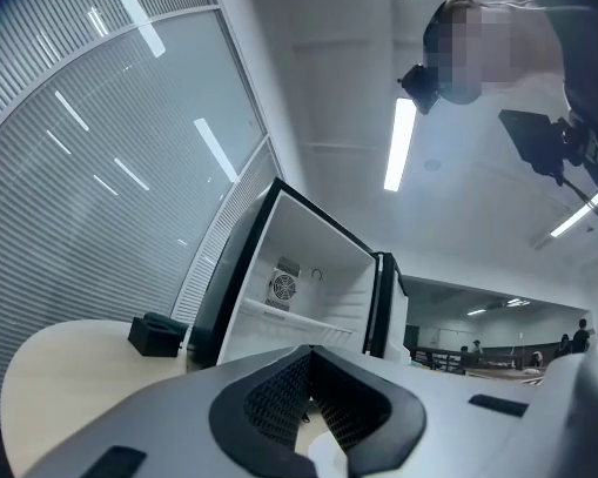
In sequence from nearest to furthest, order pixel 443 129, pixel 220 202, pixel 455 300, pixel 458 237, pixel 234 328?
pixel 234 328 < pixel 220 202 < pixel 443 129 < pixel 458 237 < pixel 455 300

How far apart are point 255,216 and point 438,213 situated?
10.214 feet

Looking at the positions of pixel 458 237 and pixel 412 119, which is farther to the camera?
pixel 458 237

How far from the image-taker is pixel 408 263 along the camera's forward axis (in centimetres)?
280.7

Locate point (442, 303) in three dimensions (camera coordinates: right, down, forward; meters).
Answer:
(3.843, 1.655, 3.731)

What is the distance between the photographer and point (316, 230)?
1.577 ft

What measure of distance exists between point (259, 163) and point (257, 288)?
1.355m

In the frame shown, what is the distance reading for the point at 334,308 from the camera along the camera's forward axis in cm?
57.7

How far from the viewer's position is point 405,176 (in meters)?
2.248

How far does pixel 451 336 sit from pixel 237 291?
223.67 inches

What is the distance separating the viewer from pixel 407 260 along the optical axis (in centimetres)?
284.6

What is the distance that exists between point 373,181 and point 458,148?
50.28 inches

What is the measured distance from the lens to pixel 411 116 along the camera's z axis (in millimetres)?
1381

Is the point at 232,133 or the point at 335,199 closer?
the point at 232,133

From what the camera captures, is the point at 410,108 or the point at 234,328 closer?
the point at 234,328

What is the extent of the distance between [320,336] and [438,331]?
16.778 feet

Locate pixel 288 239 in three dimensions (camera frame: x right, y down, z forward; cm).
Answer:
(-3.3, 0.0, 54.9)

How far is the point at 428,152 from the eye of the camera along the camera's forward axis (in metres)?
1.868

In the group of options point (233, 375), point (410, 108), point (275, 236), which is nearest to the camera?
point (233, 375)

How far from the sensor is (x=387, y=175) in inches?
82.70

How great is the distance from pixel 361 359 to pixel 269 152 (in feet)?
6.280

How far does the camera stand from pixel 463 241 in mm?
2491

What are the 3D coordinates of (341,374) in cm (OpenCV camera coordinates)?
(2.0, 6.5, 7.0)
